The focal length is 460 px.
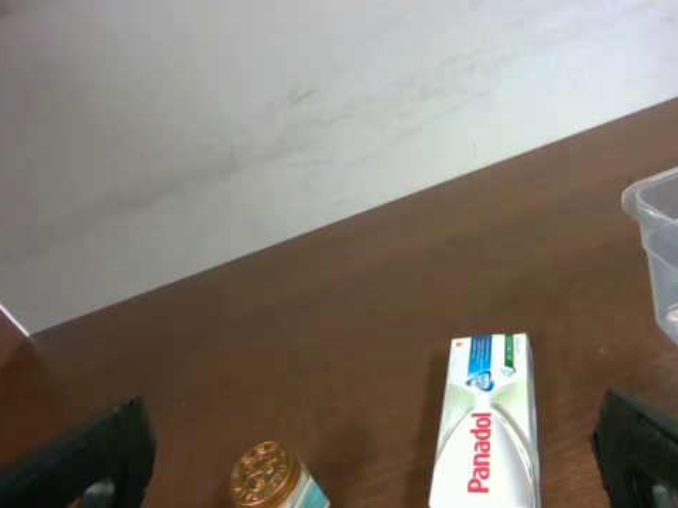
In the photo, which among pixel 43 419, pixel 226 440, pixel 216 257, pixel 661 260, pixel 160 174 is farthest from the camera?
pixel 216 257

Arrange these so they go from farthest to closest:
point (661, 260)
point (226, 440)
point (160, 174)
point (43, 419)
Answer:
point (160, 174) → point (43, 419) → point (226, 440) → point (661, 260)

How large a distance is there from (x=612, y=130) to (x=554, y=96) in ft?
0.277

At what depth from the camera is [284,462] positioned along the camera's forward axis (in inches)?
9.42

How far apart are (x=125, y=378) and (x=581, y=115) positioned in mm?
630

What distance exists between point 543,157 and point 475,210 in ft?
0.451

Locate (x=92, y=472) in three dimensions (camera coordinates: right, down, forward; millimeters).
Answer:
(-40, 36, 79)

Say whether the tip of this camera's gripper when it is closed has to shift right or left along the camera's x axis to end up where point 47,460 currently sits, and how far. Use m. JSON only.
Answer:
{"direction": "left", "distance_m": 0.050}

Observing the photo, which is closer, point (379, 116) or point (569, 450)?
point (569, 450)

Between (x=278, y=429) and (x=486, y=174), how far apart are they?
1.342ft

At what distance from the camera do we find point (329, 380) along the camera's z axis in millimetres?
370

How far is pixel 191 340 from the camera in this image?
512 millimetres

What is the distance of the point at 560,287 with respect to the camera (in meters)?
0.354

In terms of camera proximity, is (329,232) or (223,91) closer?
(223,91)

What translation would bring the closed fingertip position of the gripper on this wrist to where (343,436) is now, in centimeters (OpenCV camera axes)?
(-0.3, 9.2, 22.0)

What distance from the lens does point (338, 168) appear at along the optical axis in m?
0.605

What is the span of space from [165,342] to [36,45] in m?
0.367

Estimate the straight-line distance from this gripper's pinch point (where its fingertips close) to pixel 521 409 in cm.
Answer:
18.8

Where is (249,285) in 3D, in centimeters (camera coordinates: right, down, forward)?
(-10.8, 3.9, 57.2)

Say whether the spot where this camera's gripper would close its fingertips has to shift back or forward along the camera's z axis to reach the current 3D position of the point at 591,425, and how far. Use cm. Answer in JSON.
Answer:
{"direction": "forward", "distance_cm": 15.4}

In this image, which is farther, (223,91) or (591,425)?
(223,91)

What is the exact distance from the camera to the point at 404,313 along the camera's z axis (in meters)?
0.405

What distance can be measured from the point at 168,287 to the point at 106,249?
96mm

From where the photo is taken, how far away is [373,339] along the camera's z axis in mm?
391

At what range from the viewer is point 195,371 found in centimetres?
45.7

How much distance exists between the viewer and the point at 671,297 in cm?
24.6

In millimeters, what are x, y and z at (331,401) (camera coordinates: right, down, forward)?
(-5, 112, 349)
